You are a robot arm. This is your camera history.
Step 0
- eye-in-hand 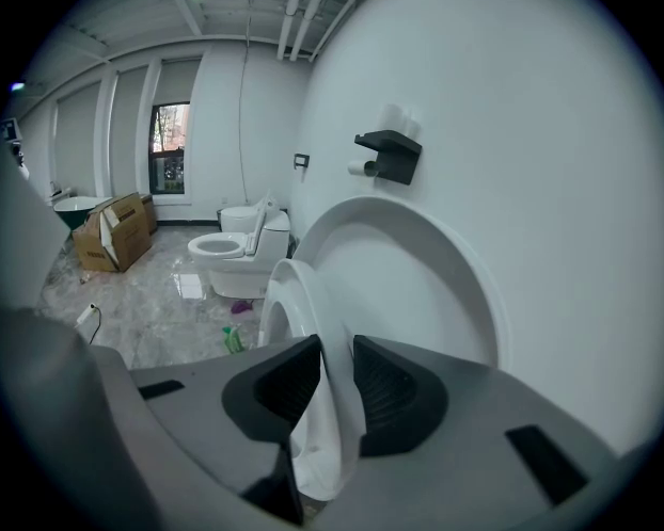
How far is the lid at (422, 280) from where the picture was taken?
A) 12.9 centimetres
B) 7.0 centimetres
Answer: A
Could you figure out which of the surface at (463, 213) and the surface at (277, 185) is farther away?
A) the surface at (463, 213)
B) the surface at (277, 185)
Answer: B
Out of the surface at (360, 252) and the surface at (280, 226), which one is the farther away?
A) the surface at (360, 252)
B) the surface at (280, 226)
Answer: B
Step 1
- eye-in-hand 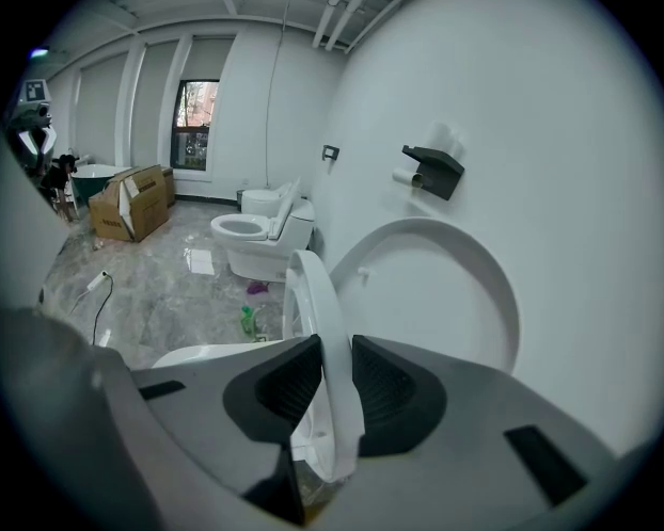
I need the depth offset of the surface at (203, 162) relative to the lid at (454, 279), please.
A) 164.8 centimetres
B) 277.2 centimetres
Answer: A
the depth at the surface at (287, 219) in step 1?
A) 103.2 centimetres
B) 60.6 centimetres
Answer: A
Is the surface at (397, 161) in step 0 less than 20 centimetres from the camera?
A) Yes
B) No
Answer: B
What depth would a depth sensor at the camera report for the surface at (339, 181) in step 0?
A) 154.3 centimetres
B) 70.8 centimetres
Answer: B
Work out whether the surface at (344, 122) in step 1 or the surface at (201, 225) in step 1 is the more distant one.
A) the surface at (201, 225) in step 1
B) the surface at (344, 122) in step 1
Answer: A
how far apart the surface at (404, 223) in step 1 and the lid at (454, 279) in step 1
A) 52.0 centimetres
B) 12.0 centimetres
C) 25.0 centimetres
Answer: B
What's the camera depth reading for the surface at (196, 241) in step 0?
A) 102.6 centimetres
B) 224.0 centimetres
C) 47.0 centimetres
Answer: A
